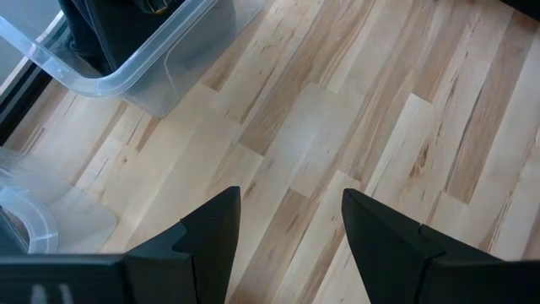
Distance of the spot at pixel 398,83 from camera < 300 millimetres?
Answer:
Nope.
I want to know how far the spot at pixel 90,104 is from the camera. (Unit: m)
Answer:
0.334 metres.
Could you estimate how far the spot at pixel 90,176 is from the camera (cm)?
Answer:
32.1 centimetres.
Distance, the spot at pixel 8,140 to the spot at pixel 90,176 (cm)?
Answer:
10.4 centimetres.
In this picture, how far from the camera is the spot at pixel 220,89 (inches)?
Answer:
13.8 inches.
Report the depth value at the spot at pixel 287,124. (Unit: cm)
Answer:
35.2 centimetres.
